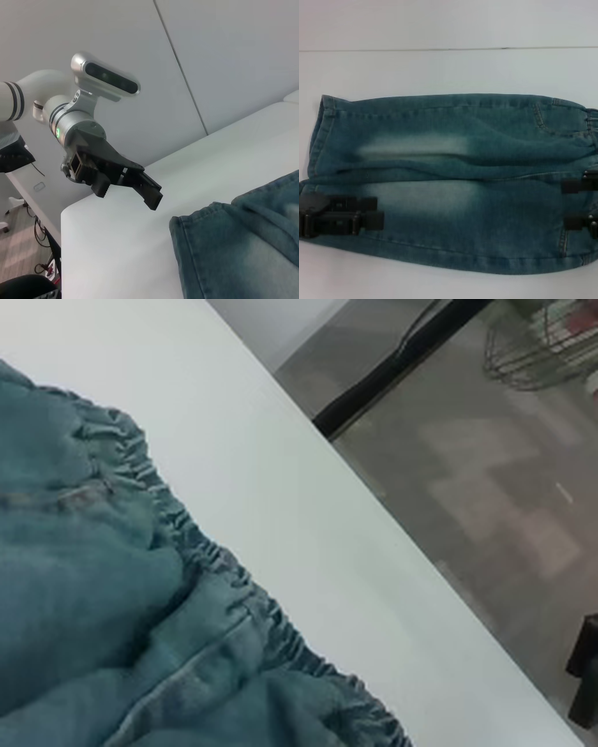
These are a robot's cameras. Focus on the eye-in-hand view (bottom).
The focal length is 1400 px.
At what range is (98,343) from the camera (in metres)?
0.693

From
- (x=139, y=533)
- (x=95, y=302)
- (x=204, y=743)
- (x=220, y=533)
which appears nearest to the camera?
(x=204, y=743)

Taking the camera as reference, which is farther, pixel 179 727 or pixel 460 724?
pixel 460 724

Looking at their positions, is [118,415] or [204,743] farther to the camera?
[118,415]

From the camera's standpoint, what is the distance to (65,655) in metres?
0.423

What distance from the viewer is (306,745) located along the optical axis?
1.601 feet

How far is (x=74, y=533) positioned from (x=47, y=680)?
0.084 meters

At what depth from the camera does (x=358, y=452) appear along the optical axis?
3.109 m

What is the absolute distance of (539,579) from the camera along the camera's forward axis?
345.7cm

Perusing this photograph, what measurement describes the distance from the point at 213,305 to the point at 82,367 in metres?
0.297

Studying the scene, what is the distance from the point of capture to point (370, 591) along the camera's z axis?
740 millimetres

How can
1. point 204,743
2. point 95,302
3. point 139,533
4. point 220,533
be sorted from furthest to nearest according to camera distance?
point 95,302 → point 220,533 → point 139,533 → point 204,743

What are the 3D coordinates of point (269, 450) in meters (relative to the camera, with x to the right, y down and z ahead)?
(-0.017, -0.040, 0.779)

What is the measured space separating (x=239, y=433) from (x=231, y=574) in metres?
0.230

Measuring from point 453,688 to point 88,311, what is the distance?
0.268m

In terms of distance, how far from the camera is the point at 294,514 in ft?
2.408

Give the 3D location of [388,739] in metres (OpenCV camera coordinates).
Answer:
(0.034, 0.081, 0.529)

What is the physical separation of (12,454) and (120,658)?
9.5 cm

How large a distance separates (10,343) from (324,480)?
25.6cm

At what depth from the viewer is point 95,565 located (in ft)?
1.485

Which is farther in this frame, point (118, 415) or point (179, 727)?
point (118, 415)

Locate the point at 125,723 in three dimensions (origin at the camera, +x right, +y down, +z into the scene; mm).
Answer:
(-50, 58, 415)

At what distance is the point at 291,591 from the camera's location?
654mm
